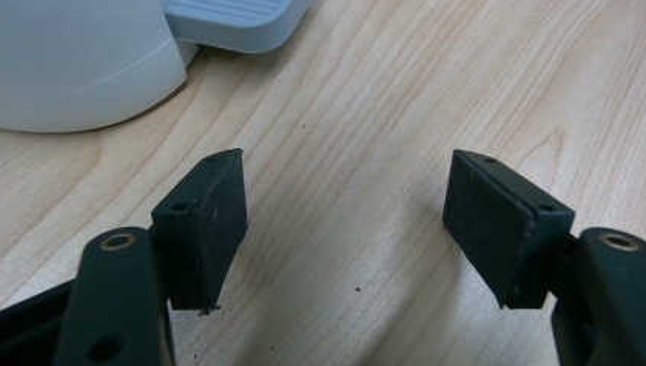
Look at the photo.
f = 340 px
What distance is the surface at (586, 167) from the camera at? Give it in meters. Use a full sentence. In this image, the depth of the surface at (586, 167) is roughly 0.115 m.
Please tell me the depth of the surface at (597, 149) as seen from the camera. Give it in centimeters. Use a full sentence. Relative to the camera, the surface at (597, 149) sits at a depth of 11.8 cm.
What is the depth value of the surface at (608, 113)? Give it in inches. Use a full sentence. The surface at (608, 113) has a depth from the camera of 4.9 in.
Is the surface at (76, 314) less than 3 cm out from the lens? No
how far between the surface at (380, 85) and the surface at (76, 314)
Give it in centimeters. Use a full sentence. A straight line from the surface at (380, 85) to the surface at (76, 314) would be 11.5 cm long.
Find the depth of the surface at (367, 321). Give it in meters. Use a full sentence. The range from the camera to the surface at (367, 321) is 0.092 m.
